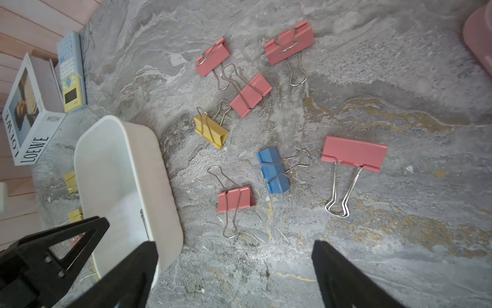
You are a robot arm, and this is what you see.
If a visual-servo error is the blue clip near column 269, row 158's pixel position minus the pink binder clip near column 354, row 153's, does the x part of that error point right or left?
left
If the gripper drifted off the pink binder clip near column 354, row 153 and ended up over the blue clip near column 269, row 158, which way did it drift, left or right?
left
